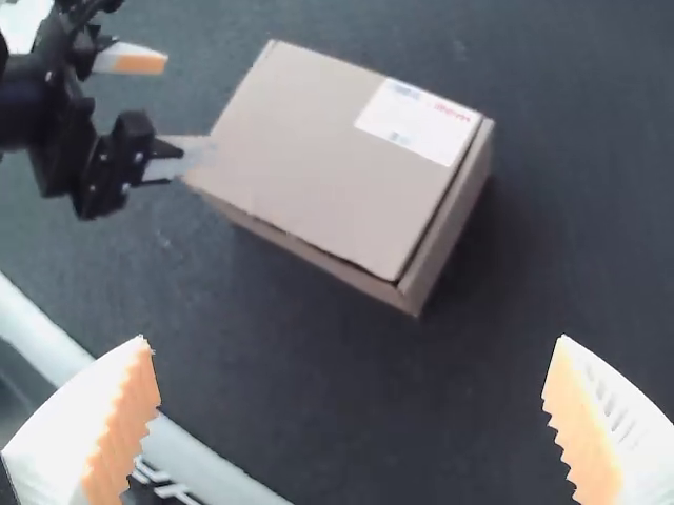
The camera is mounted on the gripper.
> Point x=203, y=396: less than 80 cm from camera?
yes
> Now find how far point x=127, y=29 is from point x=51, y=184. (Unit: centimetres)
~35.7 cm
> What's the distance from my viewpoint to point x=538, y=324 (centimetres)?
~40.5 cm
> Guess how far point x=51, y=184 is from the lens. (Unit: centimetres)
~29.8 cm
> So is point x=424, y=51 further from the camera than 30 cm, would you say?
yes
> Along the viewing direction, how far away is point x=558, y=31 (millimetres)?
~461 mm
